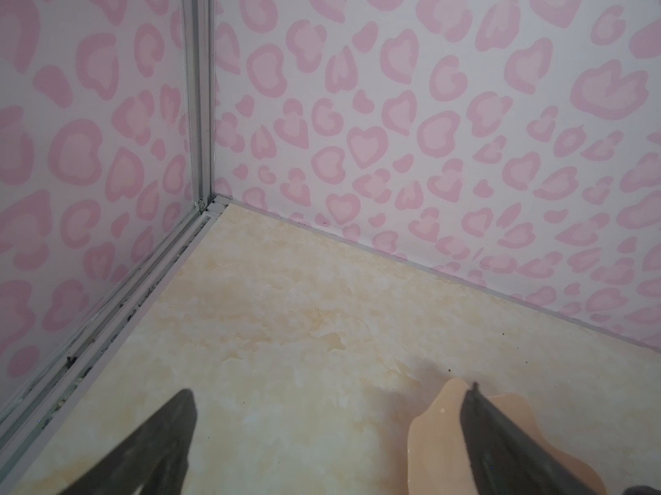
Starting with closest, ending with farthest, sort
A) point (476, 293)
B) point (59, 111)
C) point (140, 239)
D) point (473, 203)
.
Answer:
point (59, 111), point (140, 239), point (473, 203), point (476, 293)

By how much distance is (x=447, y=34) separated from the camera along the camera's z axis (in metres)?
0.395

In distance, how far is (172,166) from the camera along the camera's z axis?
48.9cm

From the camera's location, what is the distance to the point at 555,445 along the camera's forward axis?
41.3 cm

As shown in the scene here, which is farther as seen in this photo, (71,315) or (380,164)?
(380,164)

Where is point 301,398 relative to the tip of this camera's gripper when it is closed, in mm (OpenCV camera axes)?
(-36, 132, 265)

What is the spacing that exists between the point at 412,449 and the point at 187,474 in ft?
0.761

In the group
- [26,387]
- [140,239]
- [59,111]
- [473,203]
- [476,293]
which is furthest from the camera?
[476,293]

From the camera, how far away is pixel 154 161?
0.440 metres

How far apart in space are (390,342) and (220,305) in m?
0.273

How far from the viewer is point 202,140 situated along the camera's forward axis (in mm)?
516

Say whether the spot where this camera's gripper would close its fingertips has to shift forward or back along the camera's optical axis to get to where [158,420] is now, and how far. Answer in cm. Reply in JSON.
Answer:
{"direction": "back", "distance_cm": 1.7}

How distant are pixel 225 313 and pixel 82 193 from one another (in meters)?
0.225

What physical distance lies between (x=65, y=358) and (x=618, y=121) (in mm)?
838

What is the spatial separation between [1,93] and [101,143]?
0.357ft

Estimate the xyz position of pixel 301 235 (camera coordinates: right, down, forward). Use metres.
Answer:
(-0.061, -0.023, 0.573)

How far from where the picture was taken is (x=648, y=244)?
20.75 inches

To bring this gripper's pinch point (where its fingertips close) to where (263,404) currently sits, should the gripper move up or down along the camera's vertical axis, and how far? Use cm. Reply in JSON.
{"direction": "down", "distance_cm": 13.1}

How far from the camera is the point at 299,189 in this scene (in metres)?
0.577

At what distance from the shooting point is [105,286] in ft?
1.362

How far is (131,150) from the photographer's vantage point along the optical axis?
0.385 m

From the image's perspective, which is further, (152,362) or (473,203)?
(473,203)

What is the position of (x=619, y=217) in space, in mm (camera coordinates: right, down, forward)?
(522, -50, 507)

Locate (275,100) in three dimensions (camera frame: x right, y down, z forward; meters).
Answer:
(-0.096, -0.240, 0.482)

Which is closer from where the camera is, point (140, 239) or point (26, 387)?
point (26, 387)

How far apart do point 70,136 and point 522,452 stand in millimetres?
430

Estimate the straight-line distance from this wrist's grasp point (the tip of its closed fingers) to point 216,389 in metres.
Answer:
0.302
